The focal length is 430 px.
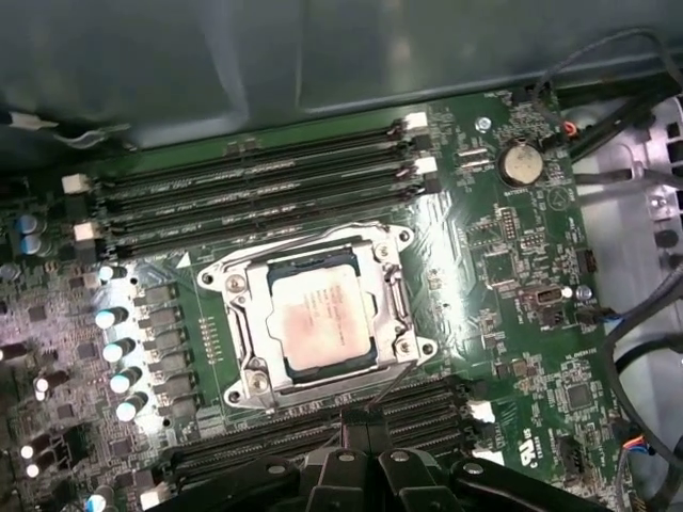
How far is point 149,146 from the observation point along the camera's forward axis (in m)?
0.192

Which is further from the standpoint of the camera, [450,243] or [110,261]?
[450,243]

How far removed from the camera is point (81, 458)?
184mm

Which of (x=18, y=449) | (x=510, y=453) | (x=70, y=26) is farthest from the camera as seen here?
(x=510, y=453)

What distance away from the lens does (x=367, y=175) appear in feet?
0.657

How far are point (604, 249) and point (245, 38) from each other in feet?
0.710

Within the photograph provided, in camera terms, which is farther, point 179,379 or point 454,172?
point 454,172

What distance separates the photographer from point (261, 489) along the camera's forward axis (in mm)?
94

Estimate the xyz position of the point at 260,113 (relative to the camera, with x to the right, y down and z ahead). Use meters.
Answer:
(-0.034, -0.064, 0.184)

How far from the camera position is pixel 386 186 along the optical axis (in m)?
0.202

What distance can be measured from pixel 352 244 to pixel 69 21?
0.425 feet

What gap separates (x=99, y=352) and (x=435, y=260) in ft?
0.528

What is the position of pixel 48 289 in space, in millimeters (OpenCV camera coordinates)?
(-128, 13, 185)

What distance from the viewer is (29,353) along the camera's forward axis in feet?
0.603

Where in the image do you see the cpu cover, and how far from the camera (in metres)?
(256,332), 0.191 metres

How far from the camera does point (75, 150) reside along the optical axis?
17.6 cm

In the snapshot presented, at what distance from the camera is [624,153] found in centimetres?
24.2

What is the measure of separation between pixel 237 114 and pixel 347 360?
0.395 ft
